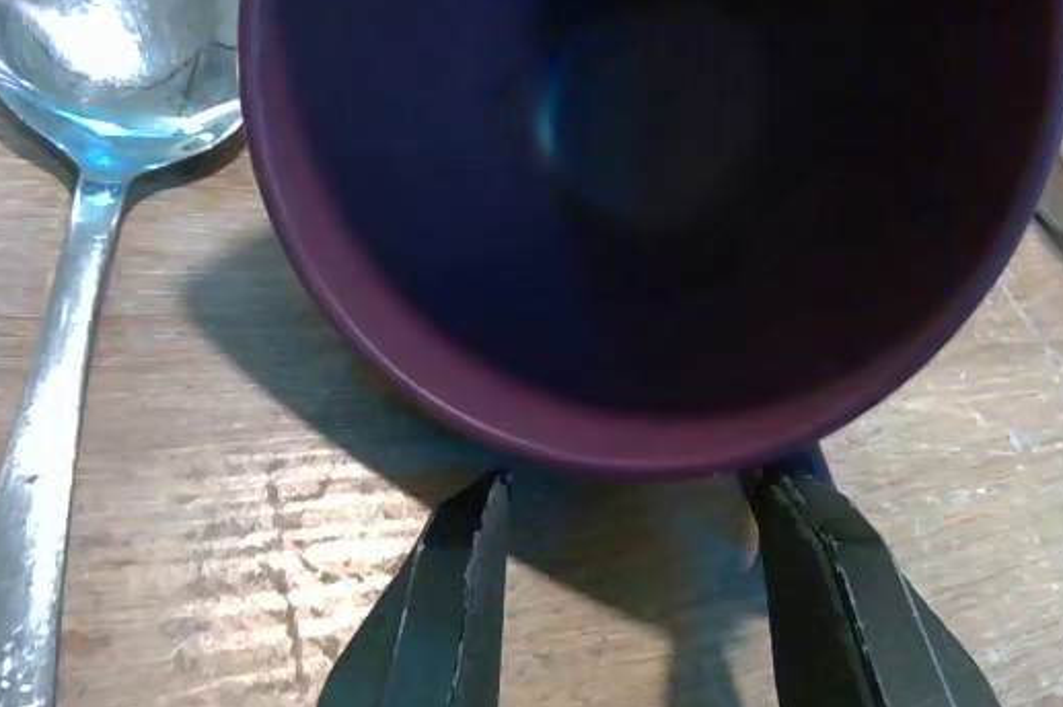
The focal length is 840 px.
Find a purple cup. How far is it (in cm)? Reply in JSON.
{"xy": [652, 175], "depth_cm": 12.8}
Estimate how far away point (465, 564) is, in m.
0.085
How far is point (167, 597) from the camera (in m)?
0.096
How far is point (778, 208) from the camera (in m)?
0.119
